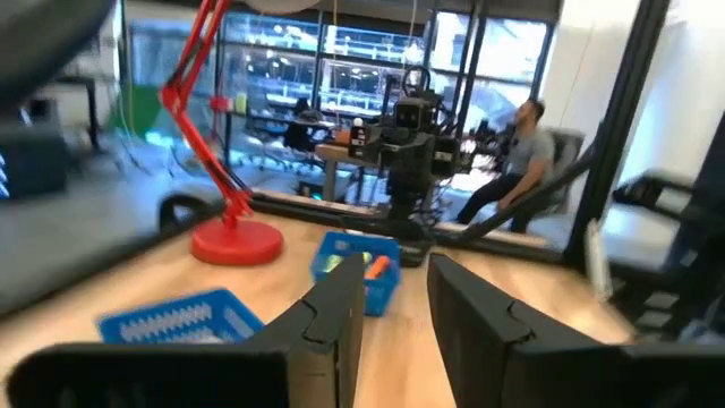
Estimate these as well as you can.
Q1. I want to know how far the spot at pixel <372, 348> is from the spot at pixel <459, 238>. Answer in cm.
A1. roughly 40 cm

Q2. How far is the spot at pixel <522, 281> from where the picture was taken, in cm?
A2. About 65 cm from the camera.

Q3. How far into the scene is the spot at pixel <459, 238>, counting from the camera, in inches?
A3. Roughly 30 in from the viewpoint.

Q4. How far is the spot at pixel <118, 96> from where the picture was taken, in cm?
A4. 385 cm, roughly.

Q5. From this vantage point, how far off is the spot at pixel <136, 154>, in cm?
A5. I'd say 395 cm.

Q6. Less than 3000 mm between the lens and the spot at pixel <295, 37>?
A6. no

